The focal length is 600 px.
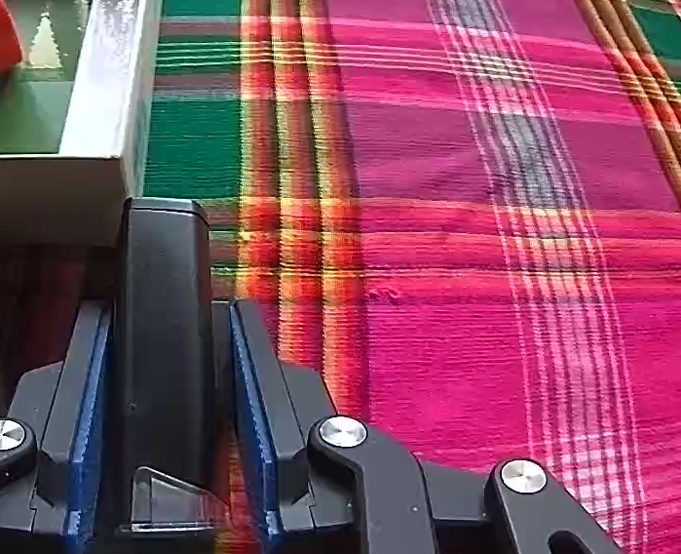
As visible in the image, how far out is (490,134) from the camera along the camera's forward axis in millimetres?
175

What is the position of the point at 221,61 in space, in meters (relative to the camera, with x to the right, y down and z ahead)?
(-0.035, -0.065, 0.172)

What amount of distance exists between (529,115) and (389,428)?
11.0 centimetres

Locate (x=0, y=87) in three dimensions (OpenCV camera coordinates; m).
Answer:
(-0.101, -0.056, 0.153)

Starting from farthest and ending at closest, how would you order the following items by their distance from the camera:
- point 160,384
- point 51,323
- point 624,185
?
point 624,185 > point 51,323 > point 160,384

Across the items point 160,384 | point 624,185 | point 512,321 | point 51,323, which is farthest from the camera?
point 624,185

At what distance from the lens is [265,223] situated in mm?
147

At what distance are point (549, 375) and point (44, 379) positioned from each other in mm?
113

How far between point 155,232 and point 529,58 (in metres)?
0.151

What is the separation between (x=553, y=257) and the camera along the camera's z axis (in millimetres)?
158

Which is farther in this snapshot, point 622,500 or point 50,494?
point 622,500

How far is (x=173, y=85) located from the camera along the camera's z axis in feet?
0.540

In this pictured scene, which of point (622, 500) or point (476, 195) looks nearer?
point (622, 500)

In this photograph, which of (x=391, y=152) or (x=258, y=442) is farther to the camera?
(x=391, y=152)

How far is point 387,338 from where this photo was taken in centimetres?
13.9

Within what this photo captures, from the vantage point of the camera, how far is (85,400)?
8.4 centimetres

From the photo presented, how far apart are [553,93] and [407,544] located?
16.5cm

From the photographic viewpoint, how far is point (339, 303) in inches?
5.54

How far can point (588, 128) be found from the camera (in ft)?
0.605

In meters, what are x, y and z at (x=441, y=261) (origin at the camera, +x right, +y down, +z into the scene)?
(0.026, -0.003, 0.151)

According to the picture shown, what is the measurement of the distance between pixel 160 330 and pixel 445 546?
60mm

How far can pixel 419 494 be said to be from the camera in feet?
0.251

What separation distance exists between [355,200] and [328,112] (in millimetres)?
31
